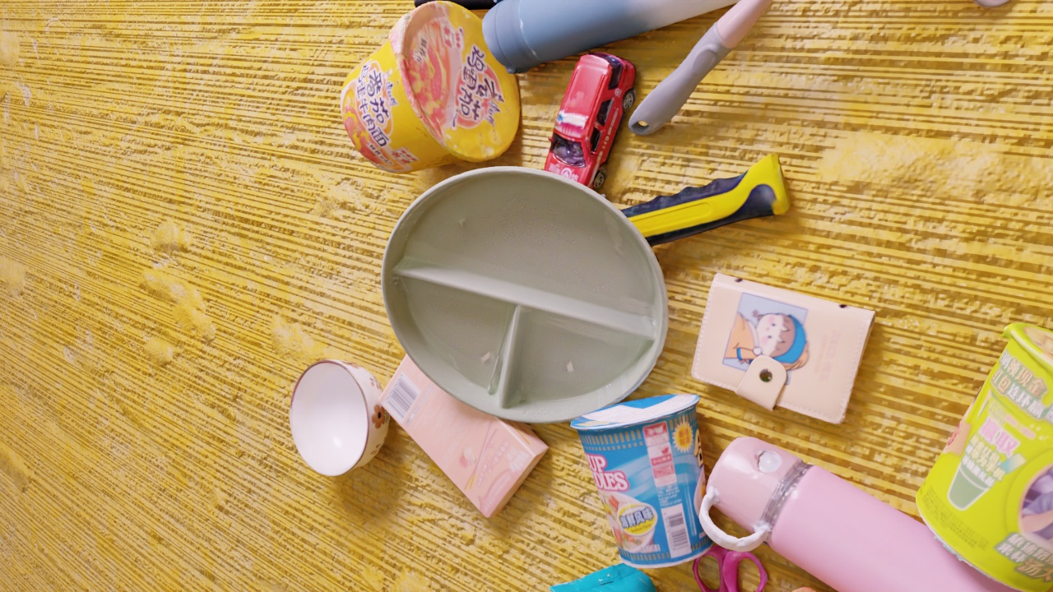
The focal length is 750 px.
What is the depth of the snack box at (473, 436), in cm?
68.8
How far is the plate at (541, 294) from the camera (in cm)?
59.9
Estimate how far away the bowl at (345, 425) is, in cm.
76.0
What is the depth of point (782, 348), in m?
0.532
